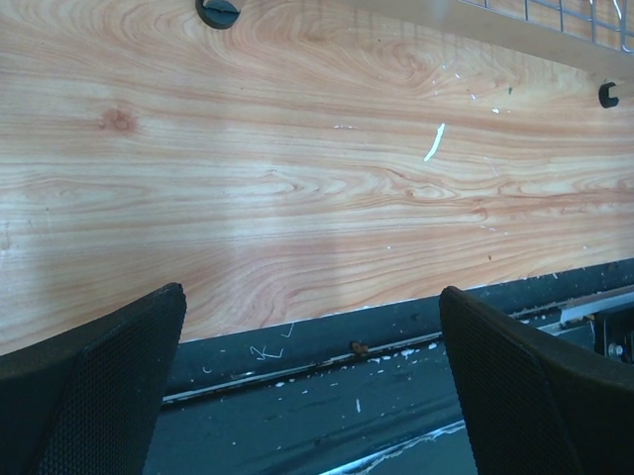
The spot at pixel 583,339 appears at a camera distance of 16 inches.
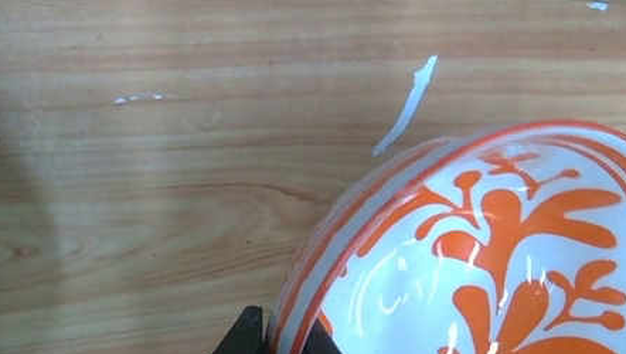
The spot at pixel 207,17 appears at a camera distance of 7 inches.
